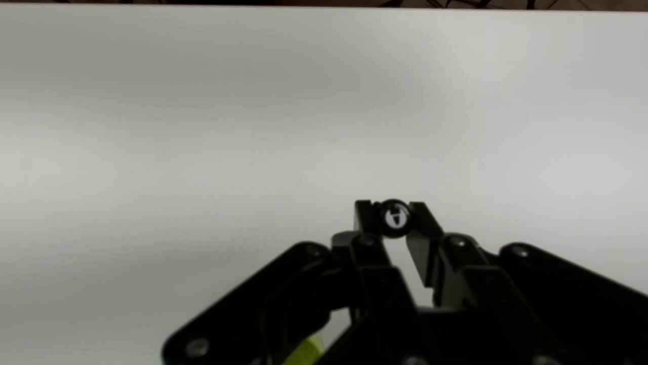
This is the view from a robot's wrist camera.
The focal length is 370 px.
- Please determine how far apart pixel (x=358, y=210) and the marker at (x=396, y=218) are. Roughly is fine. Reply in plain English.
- Around 16 mm, point to point.
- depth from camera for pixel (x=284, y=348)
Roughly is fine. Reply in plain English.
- Estimated at 106 mm.
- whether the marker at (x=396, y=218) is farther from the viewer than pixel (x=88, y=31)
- no
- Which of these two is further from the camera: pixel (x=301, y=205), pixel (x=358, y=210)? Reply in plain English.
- Pixel (x=301, y=205).
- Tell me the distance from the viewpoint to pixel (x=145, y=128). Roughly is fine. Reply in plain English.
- Approximately 394 mm.
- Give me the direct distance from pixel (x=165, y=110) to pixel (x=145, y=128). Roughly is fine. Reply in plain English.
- Straight line: 28 mm.
